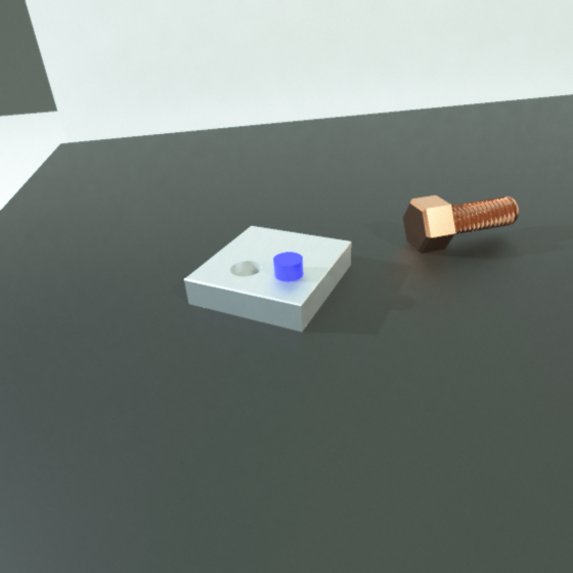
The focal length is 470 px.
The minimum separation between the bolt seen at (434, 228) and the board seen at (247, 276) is 1.8 inches.
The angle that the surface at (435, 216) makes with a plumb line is 30 deg.
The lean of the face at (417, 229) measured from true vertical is 0 deg.
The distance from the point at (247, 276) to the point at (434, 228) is 4.8 inches.
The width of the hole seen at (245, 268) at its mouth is 0.7 inches.
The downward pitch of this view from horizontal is 31 deg.
